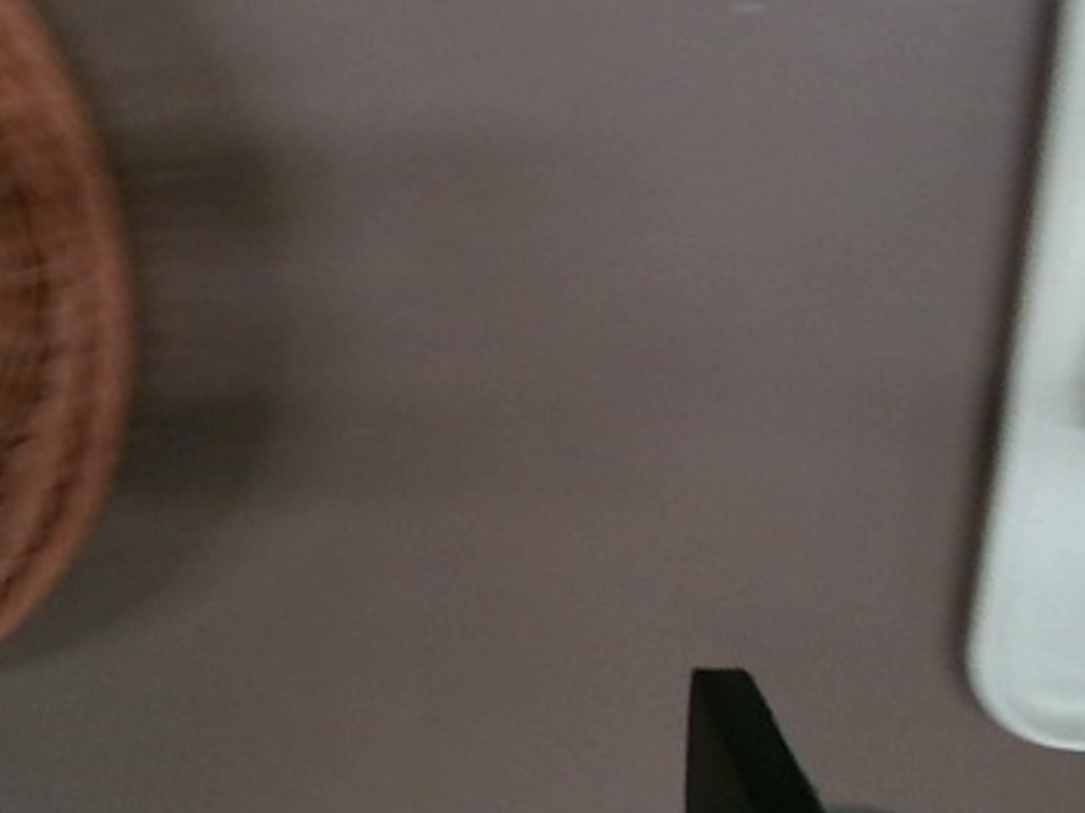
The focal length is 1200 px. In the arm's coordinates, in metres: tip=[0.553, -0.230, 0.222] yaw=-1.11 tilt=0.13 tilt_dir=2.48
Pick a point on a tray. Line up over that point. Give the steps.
Tray: at (1046, 564)
Going straight down, the gripper lands at: (477, 310)
Gap right in the image ≈ 0.180 m
Gap up in the image ≈ -0.079 m
Image right, in the arm's axes = (cos(yaw), sin(yaw)) = (cos(-1.11), sin(-1.11)) = (0.445, -0.896)
Image up, in the arm's axes = (-sin(yaw), cos(yaw)) = (0.896, 0.445)
Move = gap right · image right + gap up · image up = 0.180 · (0.445, -0.896) + (-0.079) · (0.896, 0.445) = (0.009, -0.196) m
Target = tip + move = (0.553, -0.230) + (0.009, -0.196) = (0.562, -0.426) m
Length of the move = √(0.009² + (-0.196)²) = 0.196 m
Already lined up (within 0.02 m)? 0.196 ≥ 0.02, so no
